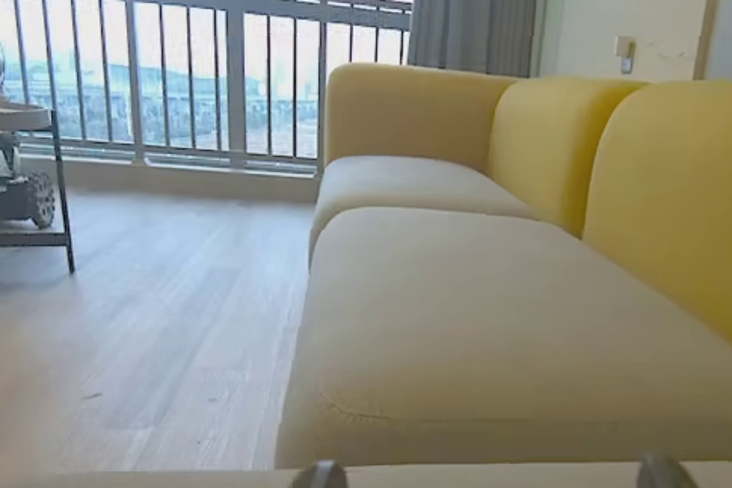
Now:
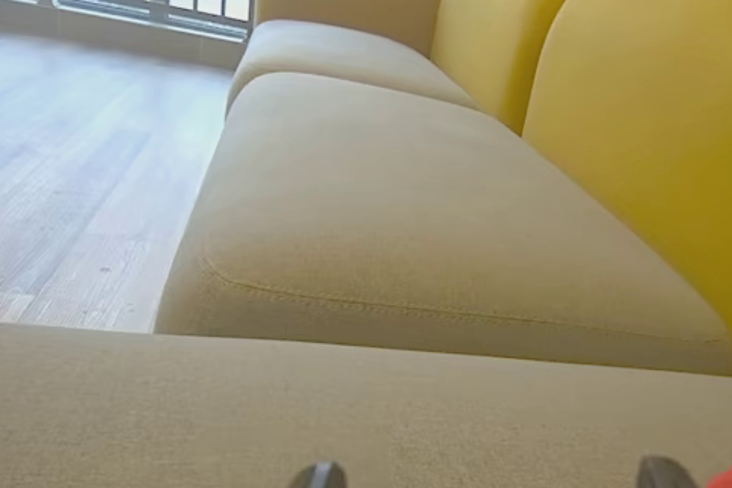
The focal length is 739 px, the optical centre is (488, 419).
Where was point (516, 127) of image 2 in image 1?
[577, 231]
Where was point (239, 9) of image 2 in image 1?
[309, 148]
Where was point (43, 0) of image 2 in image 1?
[136, 160]
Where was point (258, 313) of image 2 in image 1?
[371, 438]
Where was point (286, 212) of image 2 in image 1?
[385, 343]
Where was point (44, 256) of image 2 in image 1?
[157, 392]
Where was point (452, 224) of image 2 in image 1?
[534, 338]
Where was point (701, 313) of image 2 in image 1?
out of view
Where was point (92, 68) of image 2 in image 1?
[183, 215]
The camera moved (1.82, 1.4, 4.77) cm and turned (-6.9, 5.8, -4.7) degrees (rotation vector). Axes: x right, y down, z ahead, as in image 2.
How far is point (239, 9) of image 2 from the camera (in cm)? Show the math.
In image 1: (309, 148)
Lens distortion: small
Corrected for the turn = (309, 148) rotated by (6.9, -5.8, 4.7) degrees = (244, 13)
Parallax in x = 244 - 239 = 5 px, too small to triangulate
Estimated depth ≈ 344.9 cm
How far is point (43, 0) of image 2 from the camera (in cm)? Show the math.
In image 1: (136, 160)
Lens distortion: too large to triangulate
Estimated depth ≈ 321.0 cm
